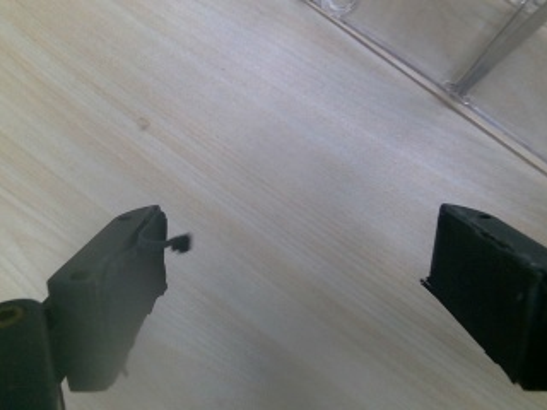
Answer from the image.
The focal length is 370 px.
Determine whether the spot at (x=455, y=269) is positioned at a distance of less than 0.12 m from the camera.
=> Yes
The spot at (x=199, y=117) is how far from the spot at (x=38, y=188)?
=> 0.086 m
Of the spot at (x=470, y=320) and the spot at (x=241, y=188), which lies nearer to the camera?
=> The spot at (x=470, y=320)
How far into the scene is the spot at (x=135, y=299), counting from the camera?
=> 0.079 m
